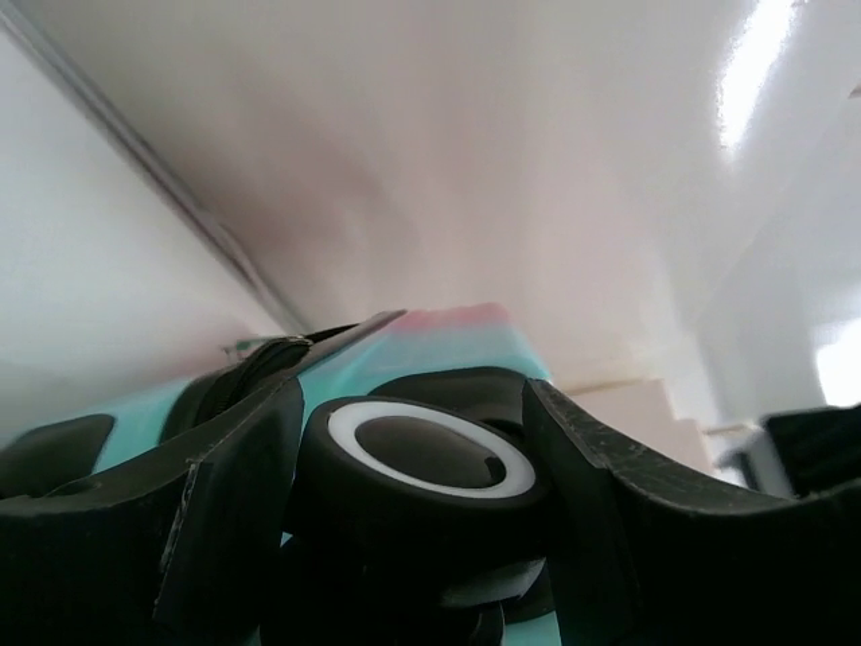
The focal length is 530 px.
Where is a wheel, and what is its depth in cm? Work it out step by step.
Pixel: (431, 464)
Edges: (296, 475), (536, 527)
Size in pixels = √((536 − 296)² + (527 − 475)²) = 246 px
True size ≈ 5.2 cm
Depth = focal length × true size / size in pixels = 530 × 5.2 / 246 = 11.2 cm
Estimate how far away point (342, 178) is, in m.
0.464
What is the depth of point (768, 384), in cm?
113.3
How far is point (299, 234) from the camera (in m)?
0.533
